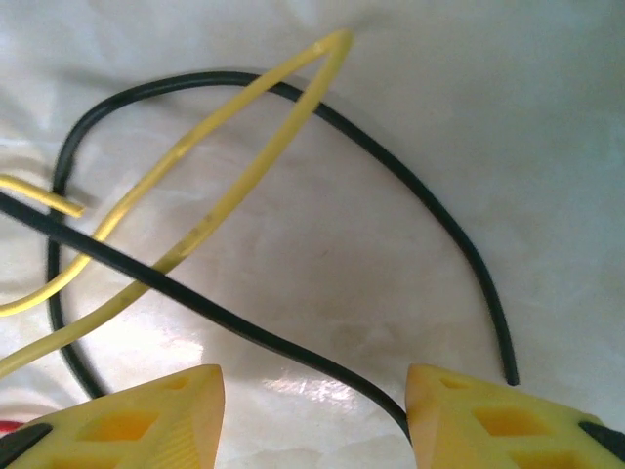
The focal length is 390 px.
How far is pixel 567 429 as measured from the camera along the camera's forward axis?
0.203ft

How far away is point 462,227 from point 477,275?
0.013 metres

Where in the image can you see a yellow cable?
(249, 171)

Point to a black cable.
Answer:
(245,329)

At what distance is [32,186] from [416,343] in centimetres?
11.0

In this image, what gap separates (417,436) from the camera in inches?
3.37

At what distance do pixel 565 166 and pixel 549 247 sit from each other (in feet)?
0.065

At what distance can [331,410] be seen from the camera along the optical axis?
10.7 centimetres

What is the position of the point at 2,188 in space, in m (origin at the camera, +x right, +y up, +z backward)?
(-0.083, 0.014, -0.102)

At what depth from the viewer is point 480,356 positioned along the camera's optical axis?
10.1cm

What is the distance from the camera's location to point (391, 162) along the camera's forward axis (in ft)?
0.302

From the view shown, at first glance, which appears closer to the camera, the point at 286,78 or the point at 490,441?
the point at 490,441

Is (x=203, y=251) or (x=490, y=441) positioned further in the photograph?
(x=203, y=251)

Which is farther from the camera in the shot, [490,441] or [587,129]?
[587,129]

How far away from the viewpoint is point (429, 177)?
0.094 m

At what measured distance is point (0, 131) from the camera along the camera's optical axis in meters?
0.100

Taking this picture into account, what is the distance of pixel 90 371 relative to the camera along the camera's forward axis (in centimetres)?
11.0

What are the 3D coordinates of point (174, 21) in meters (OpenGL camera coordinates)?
(-0.033, 0.052, -0.092)

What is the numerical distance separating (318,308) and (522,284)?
0.172ft
